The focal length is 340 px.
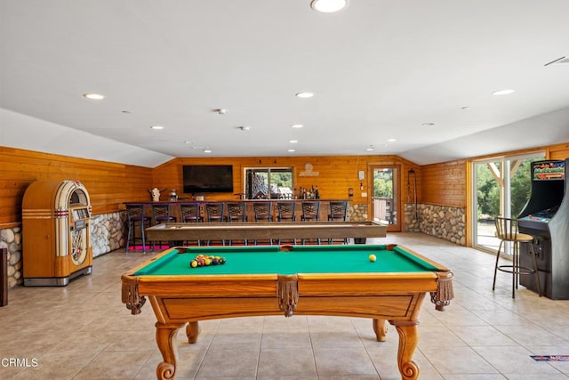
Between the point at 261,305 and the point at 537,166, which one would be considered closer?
the point at 261,305

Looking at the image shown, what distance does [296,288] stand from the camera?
2260 mm

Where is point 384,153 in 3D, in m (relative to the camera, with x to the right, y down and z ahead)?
(2.99, -1.09, 10.12)

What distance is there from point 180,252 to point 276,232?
7.31 feet

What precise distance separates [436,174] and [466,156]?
1804mm

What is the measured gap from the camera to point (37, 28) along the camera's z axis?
78.6 inches

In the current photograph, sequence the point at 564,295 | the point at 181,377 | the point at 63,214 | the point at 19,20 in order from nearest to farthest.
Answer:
1. the point at 19,20
2. the point at 181,377
3. the point at 564,295
4. the point at 63,214

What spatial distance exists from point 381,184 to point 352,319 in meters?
7.51

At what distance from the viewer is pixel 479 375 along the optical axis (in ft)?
8.49

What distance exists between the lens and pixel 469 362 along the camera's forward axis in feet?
9.11

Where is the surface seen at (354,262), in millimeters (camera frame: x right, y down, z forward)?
(584, 610, 2826)

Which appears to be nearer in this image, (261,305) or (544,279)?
(261,305)

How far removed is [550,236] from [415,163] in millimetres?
6476

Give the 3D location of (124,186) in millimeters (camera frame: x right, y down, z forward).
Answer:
(-4089, -91, 8656)

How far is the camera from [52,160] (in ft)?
19.5

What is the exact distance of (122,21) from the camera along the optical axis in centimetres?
193

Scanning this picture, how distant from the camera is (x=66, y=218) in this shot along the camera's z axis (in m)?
5.12

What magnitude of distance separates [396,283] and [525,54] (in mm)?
1915

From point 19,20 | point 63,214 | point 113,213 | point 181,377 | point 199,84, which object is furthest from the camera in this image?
point 113,213

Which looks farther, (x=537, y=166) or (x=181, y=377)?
(x=537, y=166)

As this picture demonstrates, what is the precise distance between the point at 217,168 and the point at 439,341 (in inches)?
327

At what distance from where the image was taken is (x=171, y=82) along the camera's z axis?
3.09 metres

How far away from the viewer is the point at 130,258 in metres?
7.05
